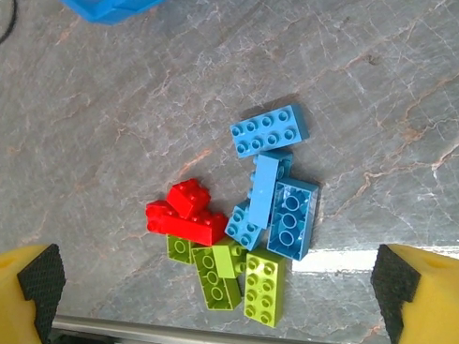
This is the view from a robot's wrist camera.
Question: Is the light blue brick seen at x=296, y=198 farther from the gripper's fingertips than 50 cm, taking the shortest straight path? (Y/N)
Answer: N

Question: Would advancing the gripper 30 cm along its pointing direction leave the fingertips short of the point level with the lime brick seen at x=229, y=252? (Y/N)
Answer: N

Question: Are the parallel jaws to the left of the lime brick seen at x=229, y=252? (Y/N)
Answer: Y

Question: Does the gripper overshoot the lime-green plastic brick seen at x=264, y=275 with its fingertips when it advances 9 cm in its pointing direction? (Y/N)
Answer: N

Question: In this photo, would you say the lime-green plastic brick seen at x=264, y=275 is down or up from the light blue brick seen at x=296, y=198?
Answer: down

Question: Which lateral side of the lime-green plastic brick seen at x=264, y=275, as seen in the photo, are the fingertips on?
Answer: left

